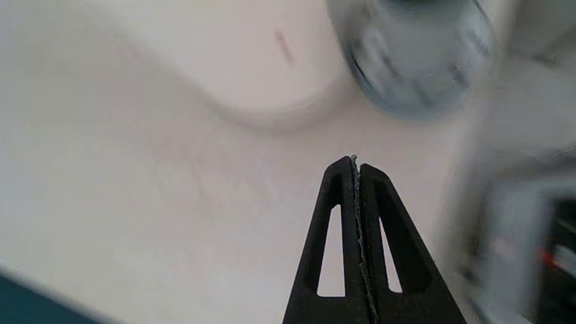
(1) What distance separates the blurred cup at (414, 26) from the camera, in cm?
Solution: 28.3 cm
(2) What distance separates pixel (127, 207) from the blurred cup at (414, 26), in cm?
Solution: 38.2 cm
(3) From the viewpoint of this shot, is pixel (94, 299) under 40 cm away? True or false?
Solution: False
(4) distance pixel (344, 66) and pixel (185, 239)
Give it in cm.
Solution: 25.7 cm
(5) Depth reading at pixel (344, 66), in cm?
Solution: 37.3 cm
